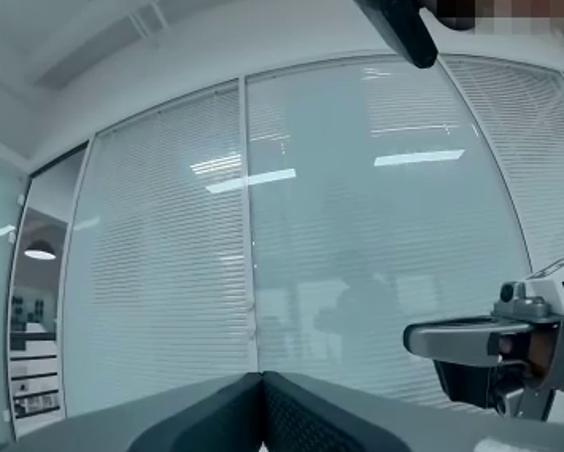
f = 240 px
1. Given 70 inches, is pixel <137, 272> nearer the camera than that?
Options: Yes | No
Yes
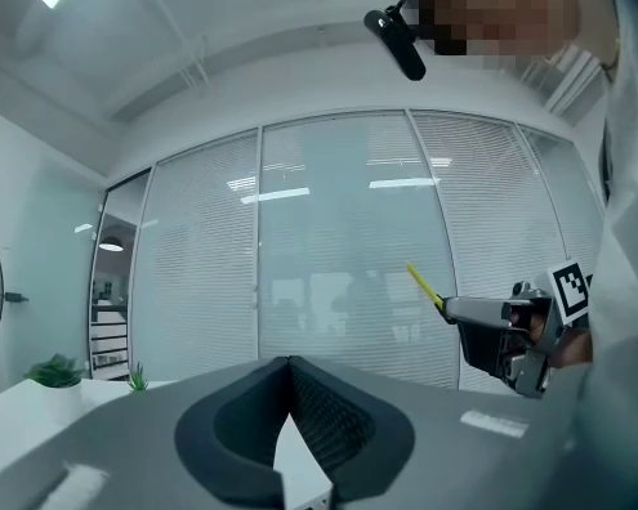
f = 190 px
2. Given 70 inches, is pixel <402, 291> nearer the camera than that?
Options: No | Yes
Yes
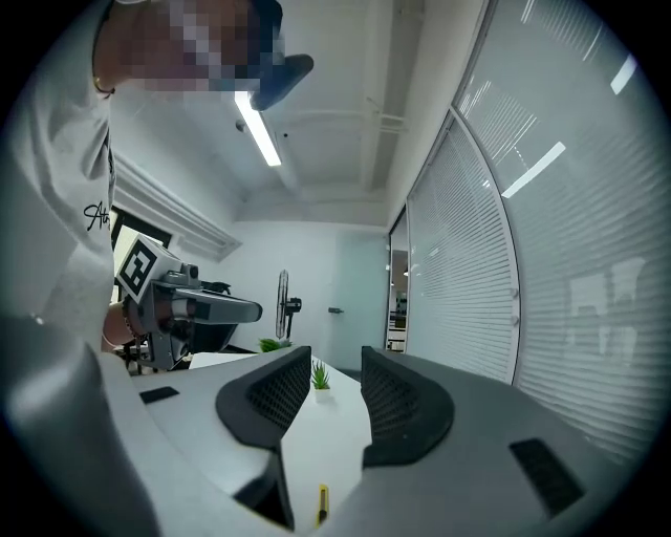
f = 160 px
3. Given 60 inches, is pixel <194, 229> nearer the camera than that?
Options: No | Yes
No
